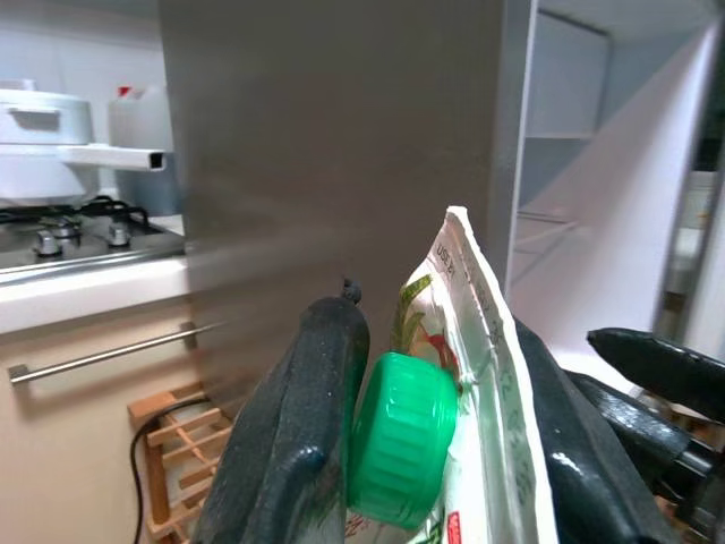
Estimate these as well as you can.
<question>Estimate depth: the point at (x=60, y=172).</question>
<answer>749 millimeters</answer>
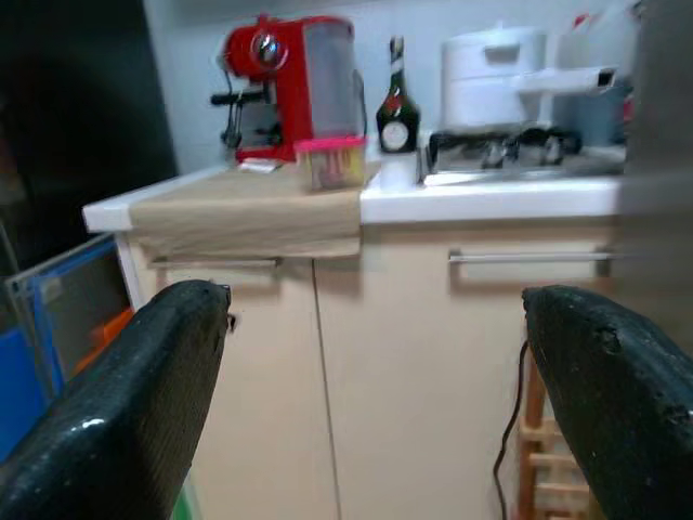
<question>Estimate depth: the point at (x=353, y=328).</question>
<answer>644 millimeters</answer>
